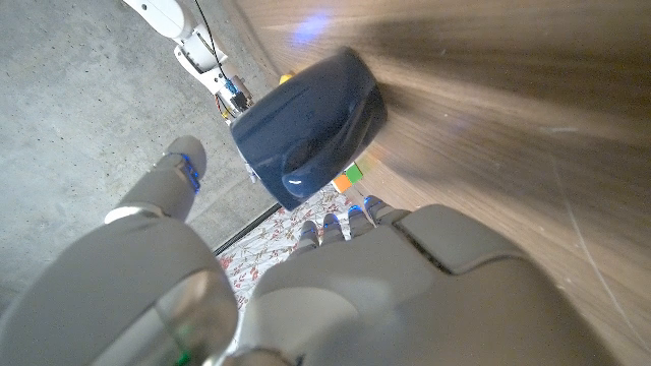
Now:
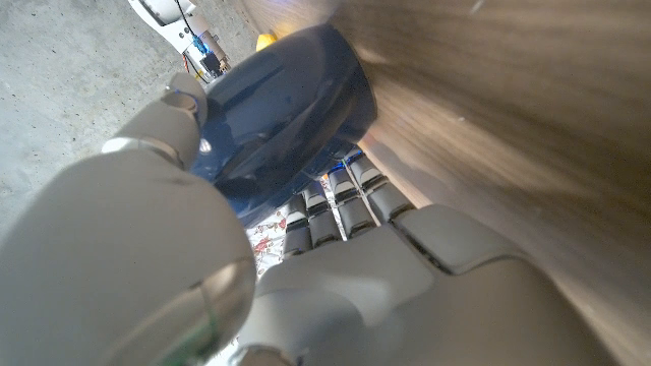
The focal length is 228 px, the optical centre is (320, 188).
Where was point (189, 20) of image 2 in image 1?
[223, 68]
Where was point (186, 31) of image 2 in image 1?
[220, 76]
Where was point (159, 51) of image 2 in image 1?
[186, 95]
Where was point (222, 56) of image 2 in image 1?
[248, 94]
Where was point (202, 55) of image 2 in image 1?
[233, 94]
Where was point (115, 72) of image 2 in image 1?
[148, 114]
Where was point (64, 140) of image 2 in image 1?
[99, 176]
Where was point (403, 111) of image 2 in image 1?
[412, 117]
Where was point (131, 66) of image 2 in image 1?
[162, 108]
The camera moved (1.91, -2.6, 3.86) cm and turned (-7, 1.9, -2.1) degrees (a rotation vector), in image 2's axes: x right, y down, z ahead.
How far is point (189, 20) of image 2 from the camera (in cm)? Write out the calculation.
Match in image 1: (223, 68)
Lens distortion: small, but non-square pixels can throw off triangulation
Estimated depth: about 38.1 cm
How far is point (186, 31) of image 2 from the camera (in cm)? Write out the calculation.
Match in image 1: (220, 76)
Lens distortion: small, but non-square pixels can throw off triangulation
Estimated depth: about 38.4 cm
